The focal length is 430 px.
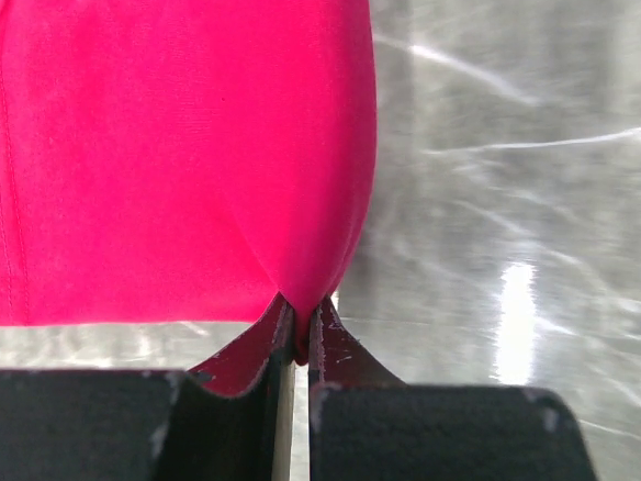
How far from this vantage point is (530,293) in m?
0.18

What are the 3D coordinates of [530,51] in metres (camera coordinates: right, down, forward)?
(0.086, -0.078, 0.176)

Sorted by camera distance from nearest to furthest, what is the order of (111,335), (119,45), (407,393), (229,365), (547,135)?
1. (407,393)
2. (229,365)
3. (547,135)
4. (119,45)
5. (111,335)

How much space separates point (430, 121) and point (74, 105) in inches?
6.58

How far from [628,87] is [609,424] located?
140 millimetres

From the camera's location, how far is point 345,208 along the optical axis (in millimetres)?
145

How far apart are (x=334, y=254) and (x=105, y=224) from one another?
0.422 ft

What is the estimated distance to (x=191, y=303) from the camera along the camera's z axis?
20.5cm

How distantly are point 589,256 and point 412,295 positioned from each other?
75mm

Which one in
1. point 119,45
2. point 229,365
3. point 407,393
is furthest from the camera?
point 119,45

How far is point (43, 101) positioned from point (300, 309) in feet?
0.58

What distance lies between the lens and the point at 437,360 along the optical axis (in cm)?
19.2

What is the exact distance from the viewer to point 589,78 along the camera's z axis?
0.17 m

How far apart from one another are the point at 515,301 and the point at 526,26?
11.4 cm

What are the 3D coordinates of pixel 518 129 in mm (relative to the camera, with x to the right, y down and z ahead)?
(83, -46, 178)

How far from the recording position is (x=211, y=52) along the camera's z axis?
0.604 ft

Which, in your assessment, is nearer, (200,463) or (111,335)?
(200,463)

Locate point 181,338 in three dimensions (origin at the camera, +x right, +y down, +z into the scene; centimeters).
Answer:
(-7.0, 5.0, 21.7)

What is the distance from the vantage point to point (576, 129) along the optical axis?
17.4 cm

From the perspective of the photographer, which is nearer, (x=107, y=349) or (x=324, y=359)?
(x=324, y=359)

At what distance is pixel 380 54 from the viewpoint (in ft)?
0.62

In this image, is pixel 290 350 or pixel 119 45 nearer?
pixel 290 350

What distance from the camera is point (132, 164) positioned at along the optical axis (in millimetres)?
203
